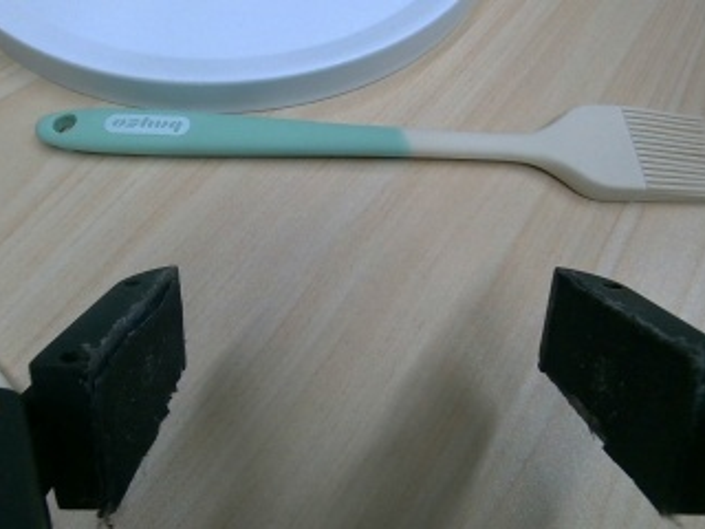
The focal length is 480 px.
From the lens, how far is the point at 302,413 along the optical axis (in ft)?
0.370

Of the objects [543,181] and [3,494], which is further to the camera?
[543,181]

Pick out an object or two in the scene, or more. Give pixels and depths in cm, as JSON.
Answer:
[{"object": "green brush", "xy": [384, 144], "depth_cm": 14.1}]

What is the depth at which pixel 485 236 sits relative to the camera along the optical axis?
13.8 centimetres

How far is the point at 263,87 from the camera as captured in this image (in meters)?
0.143

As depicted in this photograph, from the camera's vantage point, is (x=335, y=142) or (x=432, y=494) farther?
(x=335, y=142)

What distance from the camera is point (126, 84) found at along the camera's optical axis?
140 millimetres

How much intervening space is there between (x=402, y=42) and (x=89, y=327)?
131 millimetres

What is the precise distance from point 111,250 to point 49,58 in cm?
6.6

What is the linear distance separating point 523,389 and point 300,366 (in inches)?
2.17

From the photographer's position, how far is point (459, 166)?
147 millimetres

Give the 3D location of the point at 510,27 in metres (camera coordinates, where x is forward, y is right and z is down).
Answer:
(0.177, 0.057, -0.086)

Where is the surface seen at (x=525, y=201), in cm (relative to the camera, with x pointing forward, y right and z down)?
(14.4, 5.1, -1.8)

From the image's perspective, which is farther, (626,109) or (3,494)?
(626,109)

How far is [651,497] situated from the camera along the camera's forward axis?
0.070 metres

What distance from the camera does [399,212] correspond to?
139 millimetres

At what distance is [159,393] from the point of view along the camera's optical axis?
77mm
